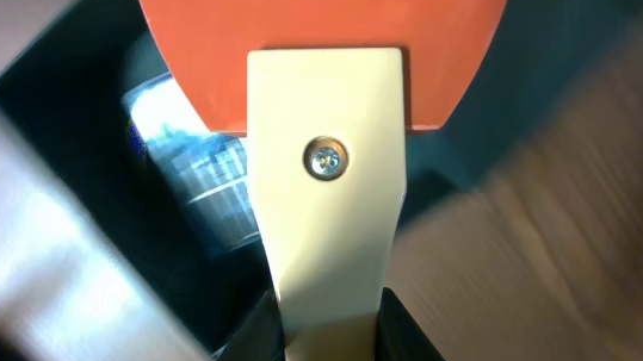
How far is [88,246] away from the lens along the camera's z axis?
0.304 metres

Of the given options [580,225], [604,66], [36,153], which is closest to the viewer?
[36,153]

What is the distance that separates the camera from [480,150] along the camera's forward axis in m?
0.280

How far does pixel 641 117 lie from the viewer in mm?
273

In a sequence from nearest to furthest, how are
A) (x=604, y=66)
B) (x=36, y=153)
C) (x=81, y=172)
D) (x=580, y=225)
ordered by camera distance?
(x=36, y=153) → (x=81, y=172) → (x=604, y=66) → (x=580, y=225)

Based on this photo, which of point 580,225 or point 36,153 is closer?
point 36,153

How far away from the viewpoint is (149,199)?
0.283 meters

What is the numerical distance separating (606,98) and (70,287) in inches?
17.02

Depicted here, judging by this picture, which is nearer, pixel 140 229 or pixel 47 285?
pixel 140 229

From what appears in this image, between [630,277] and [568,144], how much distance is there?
0.124 m

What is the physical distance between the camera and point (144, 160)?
0.912 feet

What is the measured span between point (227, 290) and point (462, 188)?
193mm

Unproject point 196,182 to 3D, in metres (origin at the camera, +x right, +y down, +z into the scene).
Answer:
(-0.090, 0.002, 0.278)

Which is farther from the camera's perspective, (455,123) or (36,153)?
(455,123)

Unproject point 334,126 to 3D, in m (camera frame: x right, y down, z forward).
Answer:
(0.003, -0.013, 0.094)

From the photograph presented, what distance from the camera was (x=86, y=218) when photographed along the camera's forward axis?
0.221 meters

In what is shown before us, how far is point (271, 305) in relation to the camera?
80mm

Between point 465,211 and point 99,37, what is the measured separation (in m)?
0.271

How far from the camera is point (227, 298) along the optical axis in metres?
0.287

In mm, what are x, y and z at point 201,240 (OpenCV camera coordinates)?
(-90, 45, 291)

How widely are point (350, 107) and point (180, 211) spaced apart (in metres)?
0.226

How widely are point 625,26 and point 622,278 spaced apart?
0.625 feet

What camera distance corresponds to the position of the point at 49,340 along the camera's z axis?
1.067 feet
